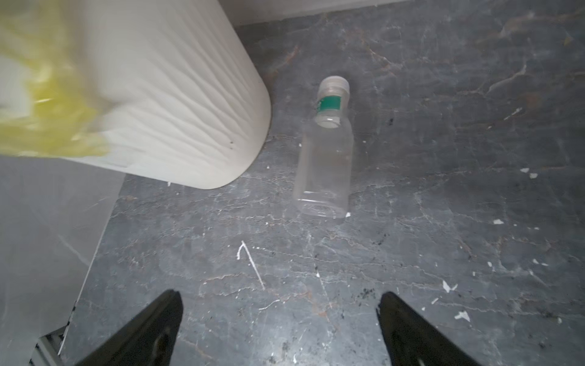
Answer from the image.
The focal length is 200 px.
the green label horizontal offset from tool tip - Right by 64 mm.
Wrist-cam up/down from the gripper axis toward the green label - Up.
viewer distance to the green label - 249 mm.
